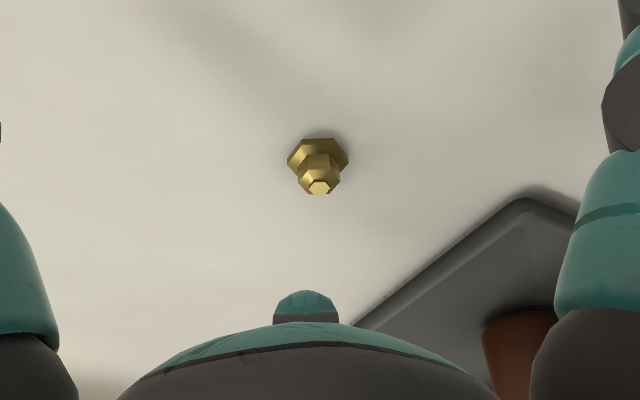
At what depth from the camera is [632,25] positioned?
0.278 ft

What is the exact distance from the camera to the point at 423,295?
33.8 centimetres

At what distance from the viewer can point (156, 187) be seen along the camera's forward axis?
0.888ft

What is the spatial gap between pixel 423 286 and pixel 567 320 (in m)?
0.275

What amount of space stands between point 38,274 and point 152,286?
0.938ft

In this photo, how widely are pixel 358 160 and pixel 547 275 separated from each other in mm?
164

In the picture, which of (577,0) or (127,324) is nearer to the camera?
(577,0)

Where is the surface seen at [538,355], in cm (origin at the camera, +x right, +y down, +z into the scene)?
(2.7, 1.9, 6.5)

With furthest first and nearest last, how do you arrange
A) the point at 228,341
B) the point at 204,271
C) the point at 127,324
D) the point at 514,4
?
1. the point at 127,324
2. the point at 204,271
3. the point at 514,4
4. the point at 228,341

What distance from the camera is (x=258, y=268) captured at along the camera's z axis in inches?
13.09

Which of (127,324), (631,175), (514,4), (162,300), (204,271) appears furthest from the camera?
(127,324)

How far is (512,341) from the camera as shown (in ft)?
1.149

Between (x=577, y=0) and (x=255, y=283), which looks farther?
(x=255, y=283)

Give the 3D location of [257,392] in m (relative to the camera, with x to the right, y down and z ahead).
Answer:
(-0.004, 0.011, 0.031)

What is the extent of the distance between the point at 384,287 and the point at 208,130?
0.174 m

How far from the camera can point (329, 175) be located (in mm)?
245

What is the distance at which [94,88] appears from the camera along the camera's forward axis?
222 mm

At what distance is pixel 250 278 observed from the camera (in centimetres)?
34.1

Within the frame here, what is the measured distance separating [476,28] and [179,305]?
0.856ft

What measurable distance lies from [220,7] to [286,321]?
0.117 meters

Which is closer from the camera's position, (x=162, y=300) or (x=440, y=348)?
(x=162, y=300)

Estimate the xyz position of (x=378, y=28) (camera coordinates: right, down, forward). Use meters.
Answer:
(0.023, -0.067, 0.207)

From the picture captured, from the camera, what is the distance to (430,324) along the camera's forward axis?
1.265 feet
